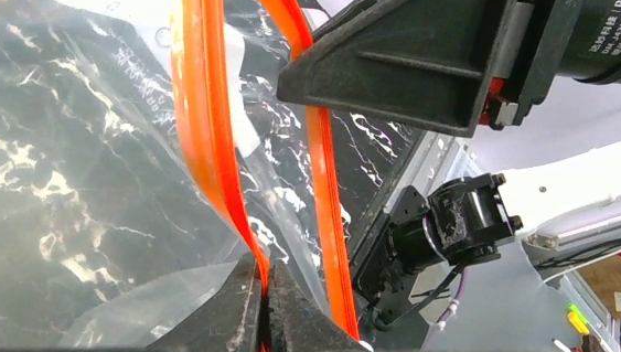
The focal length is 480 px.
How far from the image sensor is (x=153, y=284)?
37.5cm

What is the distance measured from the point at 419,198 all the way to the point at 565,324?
363 millimetres

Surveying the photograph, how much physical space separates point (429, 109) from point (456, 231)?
1.042 feet

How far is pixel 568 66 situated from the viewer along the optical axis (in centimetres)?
20.3

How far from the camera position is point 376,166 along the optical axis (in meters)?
0.638

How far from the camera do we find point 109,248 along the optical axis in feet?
1.198

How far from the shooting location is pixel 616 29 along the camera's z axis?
7.46 inches

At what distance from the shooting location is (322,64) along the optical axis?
0.632ft

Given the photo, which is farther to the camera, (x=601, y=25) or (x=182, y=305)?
(x=182, y=305)

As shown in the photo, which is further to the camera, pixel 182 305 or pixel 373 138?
pixel 373 138

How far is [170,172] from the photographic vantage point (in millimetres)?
431

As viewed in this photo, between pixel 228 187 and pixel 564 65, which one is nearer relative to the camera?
pixel 228 187

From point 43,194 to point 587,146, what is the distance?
709 millimetres

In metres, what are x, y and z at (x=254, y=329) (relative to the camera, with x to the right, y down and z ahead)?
(-0.010, 0.028, 0.086)

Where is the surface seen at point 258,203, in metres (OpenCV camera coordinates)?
(-0.050, 0.026, 0.452)

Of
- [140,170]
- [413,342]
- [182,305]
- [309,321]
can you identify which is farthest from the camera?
[413,342]

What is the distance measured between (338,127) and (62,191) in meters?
0.355

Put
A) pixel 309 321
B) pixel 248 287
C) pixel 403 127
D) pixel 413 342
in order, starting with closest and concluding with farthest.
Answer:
pixel 309 321, pixel 248 287, pixel 413 342, pixel 403 127

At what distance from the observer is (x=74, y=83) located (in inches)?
16.03

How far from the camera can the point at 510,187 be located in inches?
18.82

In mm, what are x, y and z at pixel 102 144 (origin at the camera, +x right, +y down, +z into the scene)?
(-180, -28, 400)

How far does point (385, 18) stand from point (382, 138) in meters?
0.491

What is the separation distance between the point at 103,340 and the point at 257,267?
10.31 inches
